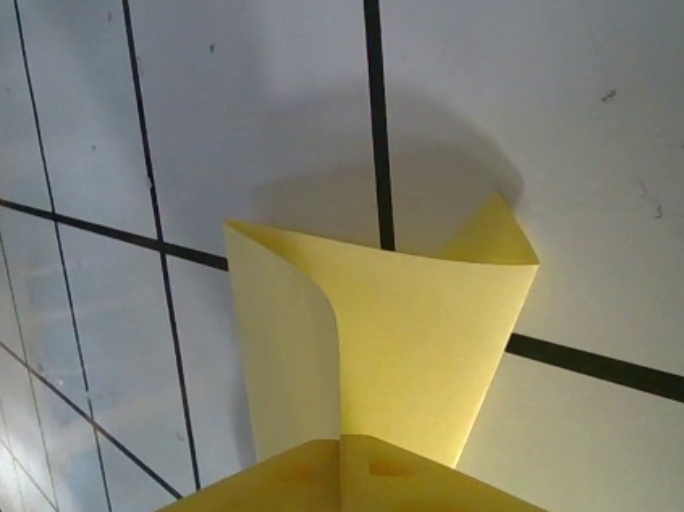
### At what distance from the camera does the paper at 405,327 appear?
4.6in

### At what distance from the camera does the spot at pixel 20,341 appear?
14.6in

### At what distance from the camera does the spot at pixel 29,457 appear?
16.8in

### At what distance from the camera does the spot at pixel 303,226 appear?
5.7in

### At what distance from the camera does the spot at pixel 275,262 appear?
5.4in

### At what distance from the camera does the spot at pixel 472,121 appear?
4.2in

